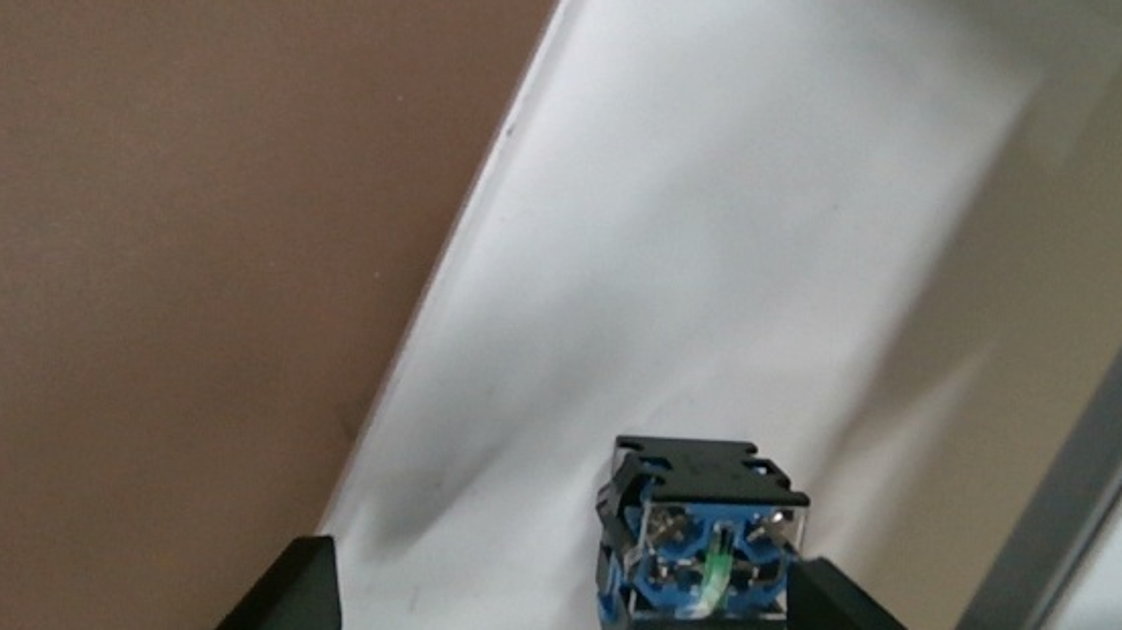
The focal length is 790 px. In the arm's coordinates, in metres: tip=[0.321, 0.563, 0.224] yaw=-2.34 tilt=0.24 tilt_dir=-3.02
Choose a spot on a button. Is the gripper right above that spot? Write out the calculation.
Button: pixel (702, 551)
Where the gripper would land: (564, 525)
Gap right in the picture ≈ 0.022 m
Gap up in the picture ≈ 0.010 m (as if seen from straight overhead; perspective puts the point's pixel below the landing spot)
Picture right, in the arm's axes = (cos(yaw), sin(yaw)) = (cos(-2.34), sin(-2.34)) = (-0.696, -0.718)
Picture up, in the arm's axes = (-sin(yaw), cos(yaw)) = (0.718, -0.696)
Move = gap right × picture right + gap up × picture up = 0.022 × (-0.696, -0.718) + 0.010 × (0.718, -0.696) = (-0.008, -0.023) m
Target = tip + move = (0.321, 0.563) + (-0.008, -0.023) = (0.313, 0.540) m
Distance to move = √((-0.008)² + (-0.023)²) = 0.024 m
Lined up (within 0.02 m)? 0.024 ≥ 0.02, so no
